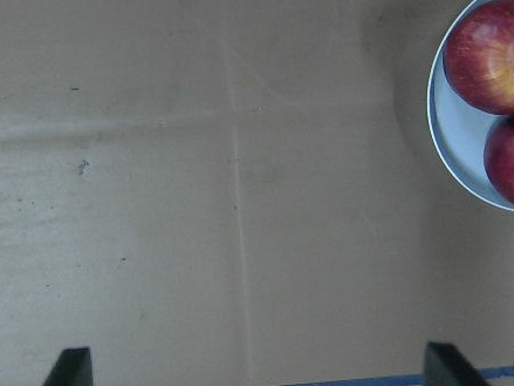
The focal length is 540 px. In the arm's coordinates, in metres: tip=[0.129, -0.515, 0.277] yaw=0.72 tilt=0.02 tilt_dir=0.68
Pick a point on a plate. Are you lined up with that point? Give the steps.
Plate: pixel (460, 127)
Going straight down, the gripper lands at: (226, 199)
Gap right in the picture ≈ 0.182 m
Gap up in the picture ≈ 0.054 m
Picture right, in the arm's axes = (cos(yaw), sin(yaw)) = (cos(0.72), sin(0.72)) = (0.752, 0.659)
Picture up, in the arm's axes = (-sin(yaw), cos(yaw)) = (-0.659, 0.752)
Move = gap right × picture right + gap up × picture up = 0.182 × (0.752, 0.659) + 0.054 × (-0.659, 0.752) = (0.101, 0.161) m
Target = tip + move = (0.129, -0.515) + (0.101, 0.161) = (0.230, -0.354) m
Distance to move = √(0.101² + 0.161²) = 0.190 m
Lined up (within 0.02 m)? 0.190 ≥ 0.02, so no
